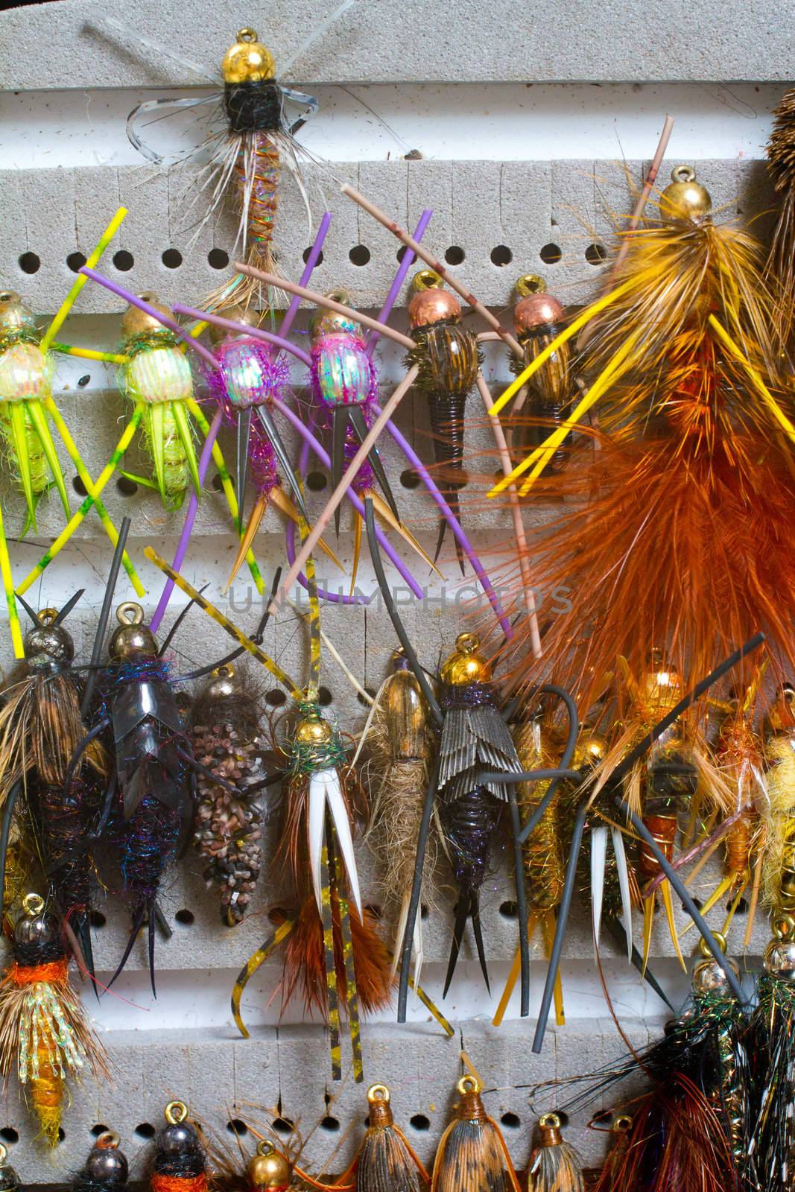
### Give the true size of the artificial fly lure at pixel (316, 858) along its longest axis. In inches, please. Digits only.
1.5

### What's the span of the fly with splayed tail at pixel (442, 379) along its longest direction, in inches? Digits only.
0.9

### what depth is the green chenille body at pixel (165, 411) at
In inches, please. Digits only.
3.8

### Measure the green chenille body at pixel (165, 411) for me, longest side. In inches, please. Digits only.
0.5

